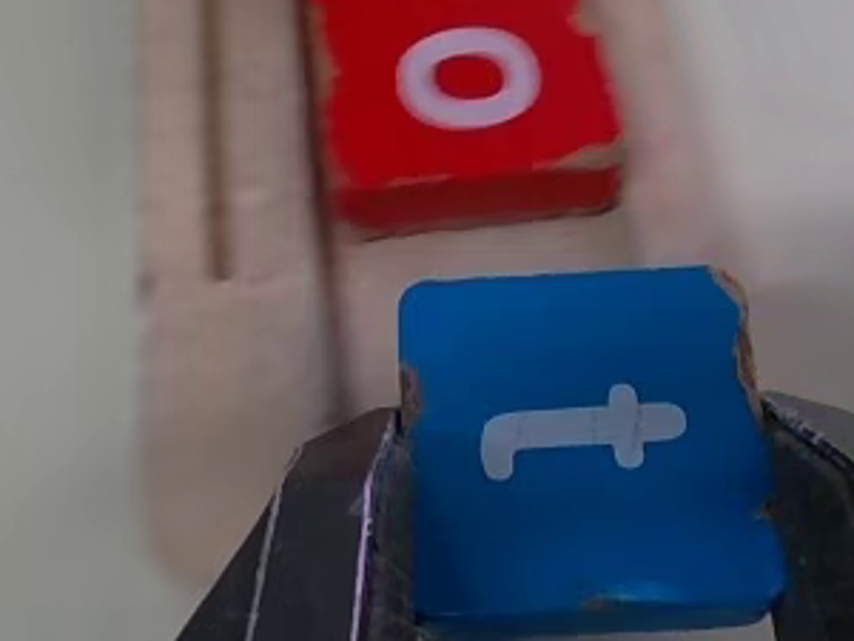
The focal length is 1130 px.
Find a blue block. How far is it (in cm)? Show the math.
Pixel: (590, 465)
Endpoints: (580, 273), (602, 632)
Span in pixels = sqrt((602 - 580)^2 + (632 - 273)^2) = 360 px
True span ≈ 3.2 cm
Distance from the camera = focal length * true span / span in pixels = 1130 * 3.2 / 360 = 10.0 cm
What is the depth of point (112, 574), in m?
0.105
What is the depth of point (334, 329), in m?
0.116
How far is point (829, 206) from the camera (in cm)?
12.7
